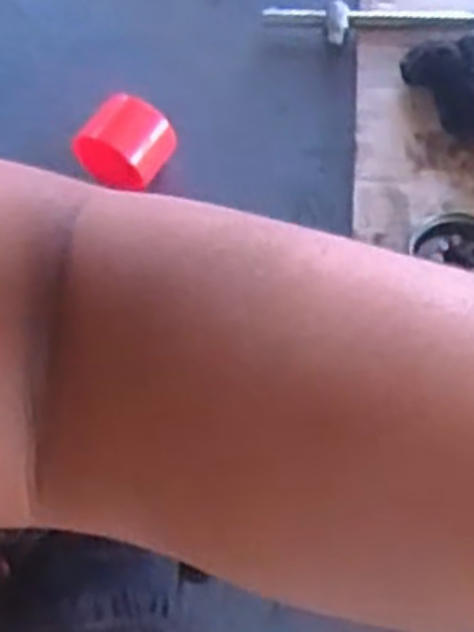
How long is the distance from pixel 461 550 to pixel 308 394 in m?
0.047

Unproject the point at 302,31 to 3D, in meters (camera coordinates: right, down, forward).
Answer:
(0.057, -0.250, 0.887)

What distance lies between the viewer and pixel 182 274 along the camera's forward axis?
0.259 metres

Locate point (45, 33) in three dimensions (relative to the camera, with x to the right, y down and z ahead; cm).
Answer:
(-16.9, -25.2, 91.7)

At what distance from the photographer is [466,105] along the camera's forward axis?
0.797 m

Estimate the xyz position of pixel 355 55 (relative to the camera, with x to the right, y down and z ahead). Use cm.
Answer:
(10.2, -22.5, 87.1)

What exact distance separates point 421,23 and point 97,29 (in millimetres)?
287

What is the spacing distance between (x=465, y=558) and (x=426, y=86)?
659mm

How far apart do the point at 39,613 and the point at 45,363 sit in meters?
0.396

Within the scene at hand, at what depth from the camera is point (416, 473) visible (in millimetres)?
220

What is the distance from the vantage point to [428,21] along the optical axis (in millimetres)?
872

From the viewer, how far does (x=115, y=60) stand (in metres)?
0.898

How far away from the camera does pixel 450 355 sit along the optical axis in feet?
0.723

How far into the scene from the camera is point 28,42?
913 mm

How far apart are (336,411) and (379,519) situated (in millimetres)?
25

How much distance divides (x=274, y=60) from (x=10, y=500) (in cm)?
64.0

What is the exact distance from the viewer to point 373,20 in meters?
0.879

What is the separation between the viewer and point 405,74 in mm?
832
